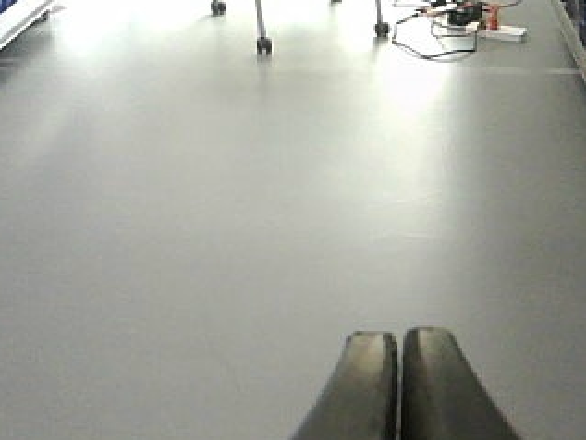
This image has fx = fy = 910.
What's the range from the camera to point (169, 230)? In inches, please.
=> About 82.4 in
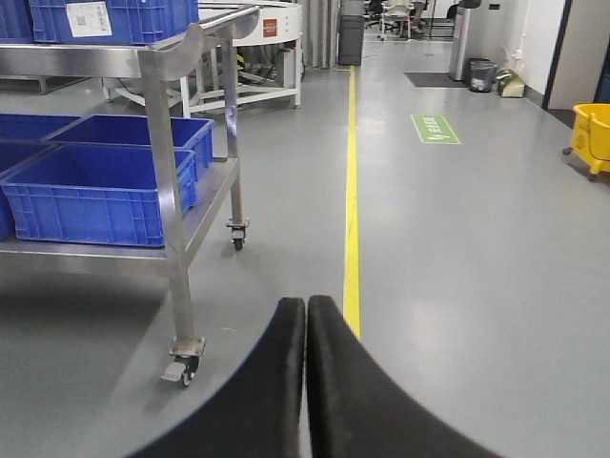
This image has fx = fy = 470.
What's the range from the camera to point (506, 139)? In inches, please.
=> About 133.4 in
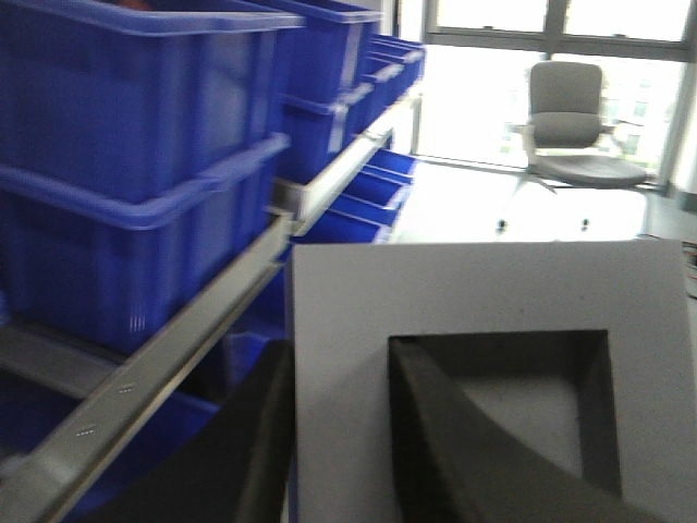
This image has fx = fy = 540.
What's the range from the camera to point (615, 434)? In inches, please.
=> About 4.8 in
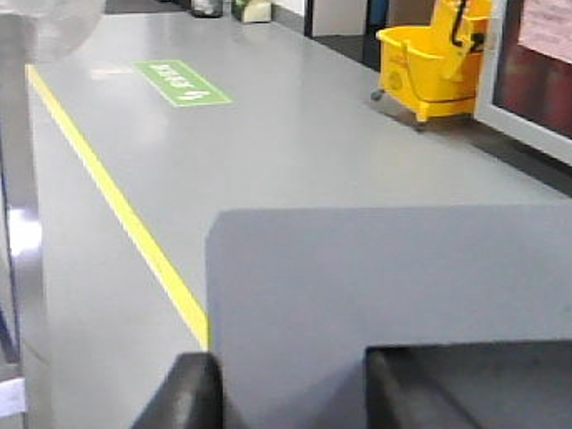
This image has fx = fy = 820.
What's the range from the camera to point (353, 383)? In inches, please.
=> About 4.5 in
